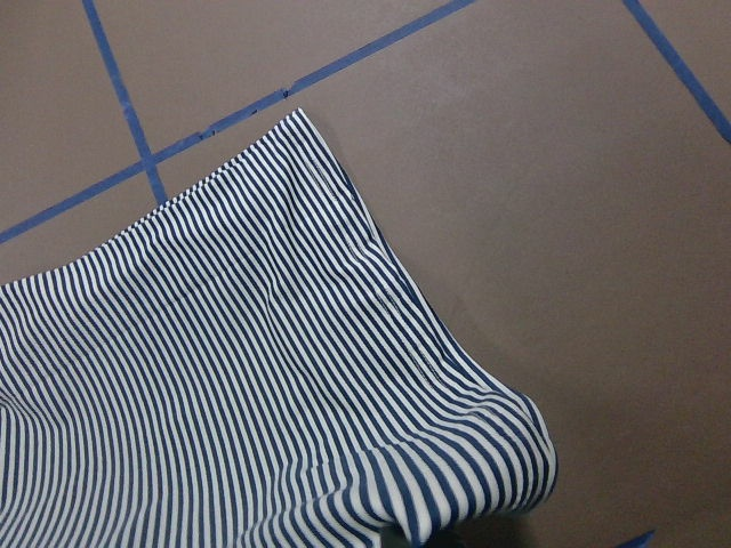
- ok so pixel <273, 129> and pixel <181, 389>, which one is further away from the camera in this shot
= pixel <273, 129>
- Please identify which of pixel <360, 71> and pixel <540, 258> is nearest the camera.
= pixel <540, 258>
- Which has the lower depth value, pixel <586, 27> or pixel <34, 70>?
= pixel <586, 27>
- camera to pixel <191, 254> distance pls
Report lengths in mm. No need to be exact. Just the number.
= 392
